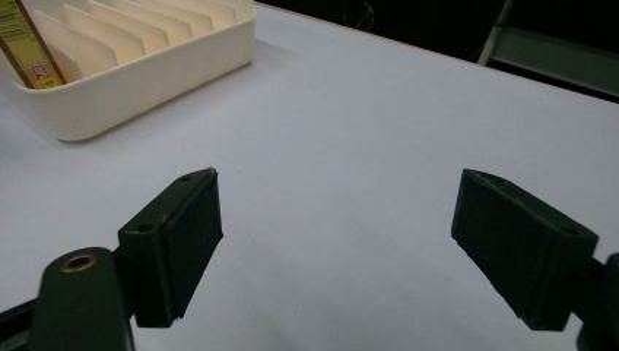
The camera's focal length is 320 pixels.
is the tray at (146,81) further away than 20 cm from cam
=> yes
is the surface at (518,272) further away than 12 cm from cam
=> no
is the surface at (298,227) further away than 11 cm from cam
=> yes
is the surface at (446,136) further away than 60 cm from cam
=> no
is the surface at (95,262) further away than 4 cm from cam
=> yes
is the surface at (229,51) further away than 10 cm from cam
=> yes
